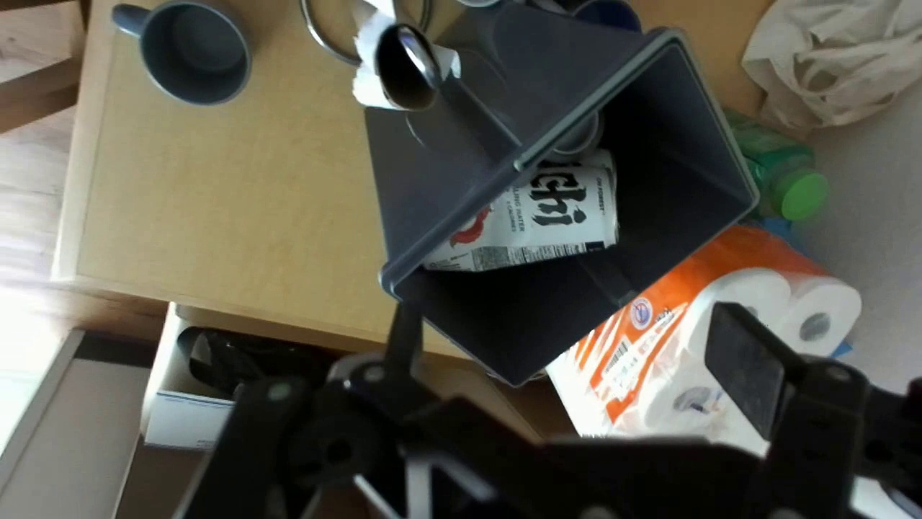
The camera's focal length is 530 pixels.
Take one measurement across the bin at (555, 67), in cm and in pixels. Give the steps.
Real size ~ 21.4 cm
Edge pixels: (381, 283), (688, 50)
Apparent size = sqrt((688 - 381)**2 + (283 - 50)**2) = 385 px
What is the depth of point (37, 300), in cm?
157.2
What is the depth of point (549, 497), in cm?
7.3
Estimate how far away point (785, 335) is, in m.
0.52
